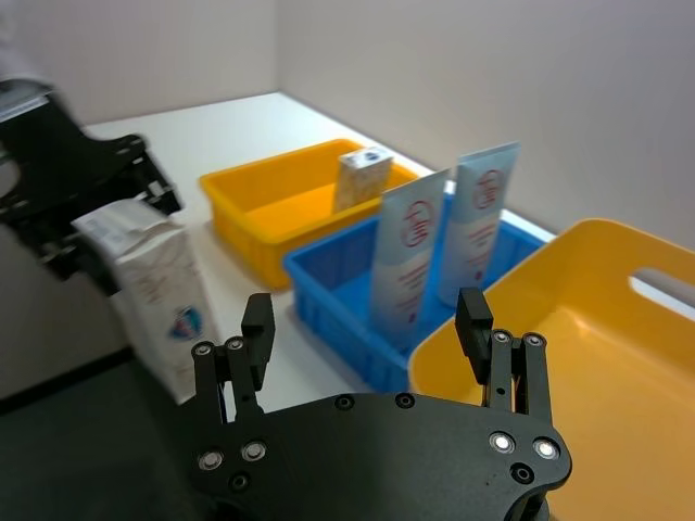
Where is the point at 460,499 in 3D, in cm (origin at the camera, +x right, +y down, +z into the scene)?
(2.5, 5.5, 9.6)

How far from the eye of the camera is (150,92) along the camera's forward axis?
84.6 centimetres

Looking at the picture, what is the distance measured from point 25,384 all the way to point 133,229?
3.972 feet

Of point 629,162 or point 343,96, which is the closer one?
point 629,162

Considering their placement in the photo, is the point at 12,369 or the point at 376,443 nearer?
the point at 376,443

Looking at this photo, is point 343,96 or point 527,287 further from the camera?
point 343,96

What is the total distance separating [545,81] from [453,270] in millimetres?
268

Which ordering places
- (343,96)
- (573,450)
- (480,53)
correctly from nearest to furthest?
(573,450), (480,53), (343,96)

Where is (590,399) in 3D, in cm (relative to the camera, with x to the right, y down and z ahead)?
(21.9, 12.9, 38.5)

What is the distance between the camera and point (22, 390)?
1.097m

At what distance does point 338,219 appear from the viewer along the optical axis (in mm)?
472

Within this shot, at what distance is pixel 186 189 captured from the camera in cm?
65.8

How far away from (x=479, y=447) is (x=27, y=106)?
0.293m

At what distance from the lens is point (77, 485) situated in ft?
3.103

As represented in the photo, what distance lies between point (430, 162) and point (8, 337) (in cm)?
104.3

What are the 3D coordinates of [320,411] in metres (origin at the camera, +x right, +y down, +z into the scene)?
(-0.008, 0.043, 0.120)

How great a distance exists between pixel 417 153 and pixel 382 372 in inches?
18.91

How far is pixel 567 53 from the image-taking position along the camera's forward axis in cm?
47.4

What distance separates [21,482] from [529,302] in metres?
1.153

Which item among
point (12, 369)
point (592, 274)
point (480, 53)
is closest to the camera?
point (592, 274)

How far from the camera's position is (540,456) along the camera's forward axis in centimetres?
10.6

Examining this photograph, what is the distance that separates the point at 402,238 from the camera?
32.8cm

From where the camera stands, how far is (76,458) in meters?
0.991
